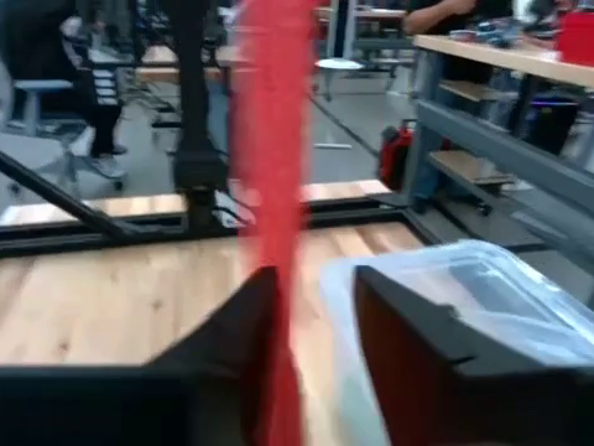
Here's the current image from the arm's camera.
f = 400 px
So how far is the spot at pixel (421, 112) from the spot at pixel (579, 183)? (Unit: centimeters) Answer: 98 centimetres.
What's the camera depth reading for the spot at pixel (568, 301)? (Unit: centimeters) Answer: 33 centimetres.
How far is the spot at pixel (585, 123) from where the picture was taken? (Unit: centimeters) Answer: 314 centimetres.
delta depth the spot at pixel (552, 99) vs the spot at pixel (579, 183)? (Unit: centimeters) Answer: 192 centimetres.
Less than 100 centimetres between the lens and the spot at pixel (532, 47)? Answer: No.
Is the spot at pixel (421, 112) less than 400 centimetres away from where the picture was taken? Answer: Yes.
